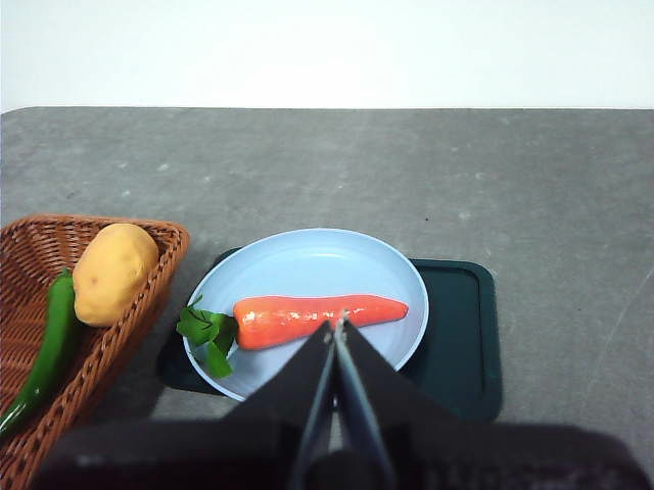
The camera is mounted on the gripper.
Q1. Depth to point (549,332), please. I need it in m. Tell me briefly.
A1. From the lens, point (549,332) is about 0.370 metres away.

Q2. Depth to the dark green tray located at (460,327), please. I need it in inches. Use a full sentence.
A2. In this image, the depth of the dark green tray located at (460,327) is roughly 14.8 inches.

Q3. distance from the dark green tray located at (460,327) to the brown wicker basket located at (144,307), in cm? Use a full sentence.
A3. The distance from the dark green tray located at (460,327) to the brown wicker basket located at (144,307) is 24.7 centimetres.

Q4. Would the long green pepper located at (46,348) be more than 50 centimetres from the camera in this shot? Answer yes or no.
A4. No

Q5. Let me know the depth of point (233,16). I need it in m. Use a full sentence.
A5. From the viewpoint of this photo, point (233,16) is 0.694 metres away.

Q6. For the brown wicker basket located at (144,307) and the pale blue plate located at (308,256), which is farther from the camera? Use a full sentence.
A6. In terms of distance to the camera, between the brown wicker basket located at (144,307) and the pale blue plate located at (308,256) the larger belongs to the pale blue plate.

